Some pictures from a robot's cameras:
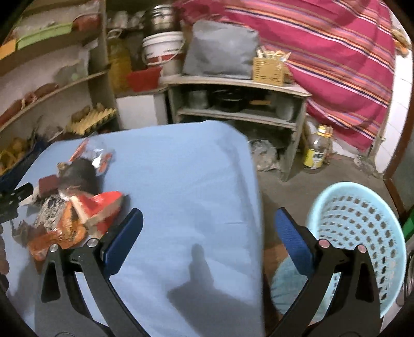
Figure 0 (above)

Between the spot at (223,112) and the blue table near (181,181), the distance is 70.9 centimeters.
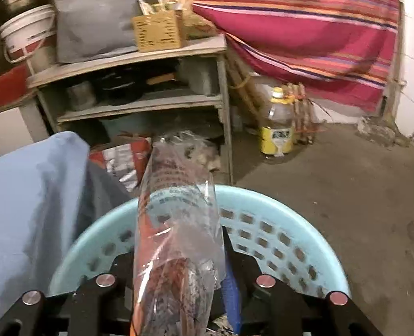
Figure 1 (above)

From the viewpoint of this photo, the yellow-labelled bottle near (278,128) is 99.4 centimeters away.
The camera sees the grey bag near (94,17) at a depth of 69.5 centimeters.
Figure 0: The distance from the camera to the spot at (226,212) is 19.8 centimeters.
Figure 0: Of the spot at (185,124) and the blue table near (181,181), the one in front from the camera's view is the blue table near (181,181).
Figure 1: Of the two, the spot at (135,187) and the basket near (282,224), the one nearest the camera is the basket near (282,224).
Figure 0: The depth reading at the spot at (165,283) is 12.9 centimeters.
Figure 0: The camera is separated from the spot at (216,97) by 84.9 centimeters.
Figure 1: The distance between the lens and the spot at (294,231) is 21.8 centimeters.
